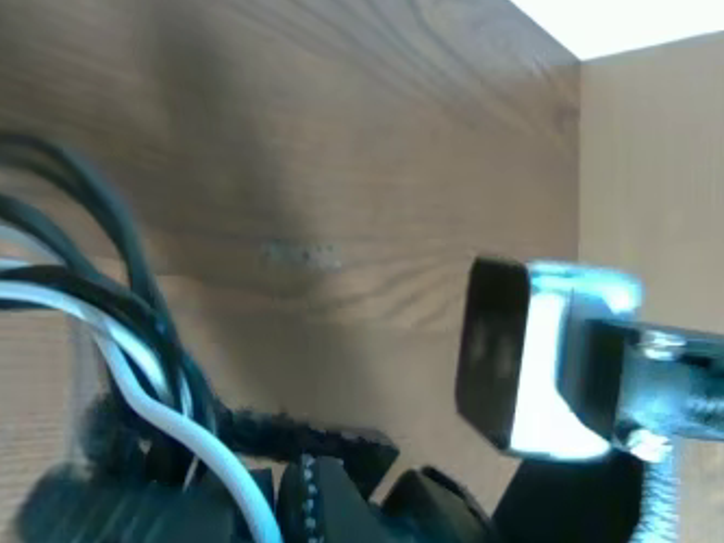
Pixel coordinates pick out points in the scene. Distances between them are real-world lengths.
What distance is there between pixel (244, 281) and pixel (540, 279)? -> Approximately 31.3 centimetres.
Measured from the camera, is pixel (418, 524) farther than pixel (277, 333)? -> no
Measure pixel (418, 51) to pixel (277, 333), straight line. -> Straight line: 29.2 centimetres.
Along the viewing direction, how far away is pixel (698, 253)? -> About 82.2 centimetres from the camera.
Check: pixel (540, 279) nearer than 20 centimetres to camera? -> yes
